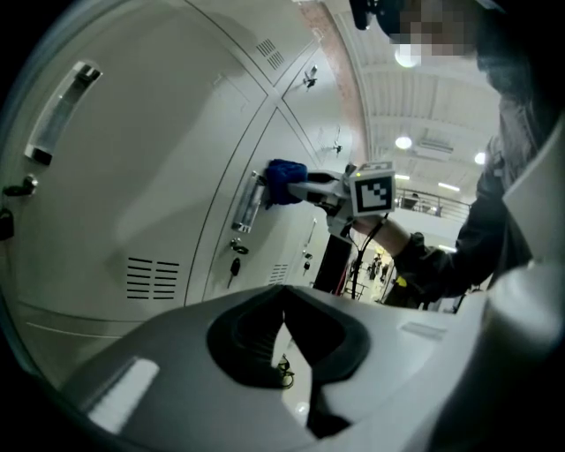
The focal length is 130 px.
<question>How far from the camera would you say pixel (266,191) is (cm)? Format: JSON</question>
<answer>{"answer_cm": 24.9}</answer>
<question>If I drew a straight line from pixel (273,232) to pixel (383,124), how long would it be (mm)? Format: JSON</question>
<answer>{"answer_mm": 5079}</answer>
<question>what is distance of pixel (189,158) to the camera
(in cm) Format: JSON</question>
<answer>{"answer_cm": 13.0}</answer>
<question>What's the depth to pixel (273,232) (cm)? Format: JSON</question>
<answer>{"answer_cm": 29.7}</answer>
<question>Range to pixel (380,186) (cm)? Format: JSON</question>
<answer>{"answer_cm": 16.0}</answer>
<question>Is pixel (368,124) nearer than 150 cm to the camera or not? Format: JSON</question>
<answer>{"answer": false}</answer>
